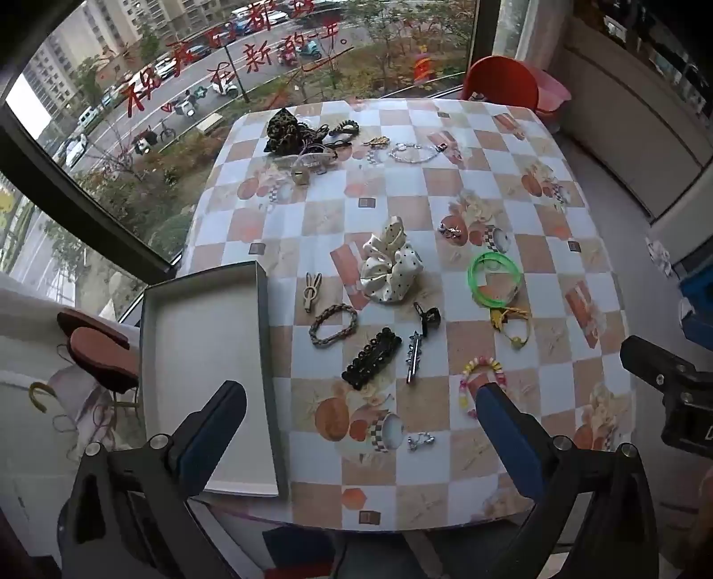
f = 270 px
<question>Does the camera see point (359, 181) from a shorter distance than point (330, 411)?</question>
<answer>Nope.</answer>
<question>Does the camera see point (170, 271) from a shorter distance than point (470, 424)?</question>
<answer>Nope.</answer>
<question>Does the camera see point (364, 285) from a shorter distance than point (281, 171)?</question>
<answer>Yep.</answer>
